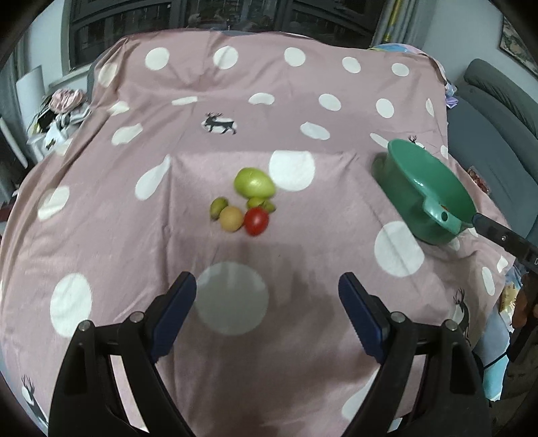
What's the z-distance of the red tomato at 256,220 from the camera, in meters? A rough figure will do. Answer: Approximately 0.21 m.
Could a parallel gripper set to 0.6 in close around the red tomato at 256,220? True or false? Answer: False
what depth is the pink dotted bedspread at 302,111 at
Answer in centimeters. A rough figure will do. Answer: Maybe 45 cm.
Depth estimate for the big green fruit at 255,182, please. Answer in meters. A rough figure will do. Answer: It's 0.23 m away.
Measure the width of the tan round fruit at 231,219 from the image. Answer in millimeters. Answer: About 27 mm across.
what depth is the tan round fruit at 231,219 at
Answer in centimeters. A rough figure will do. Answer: 21 cm or so.
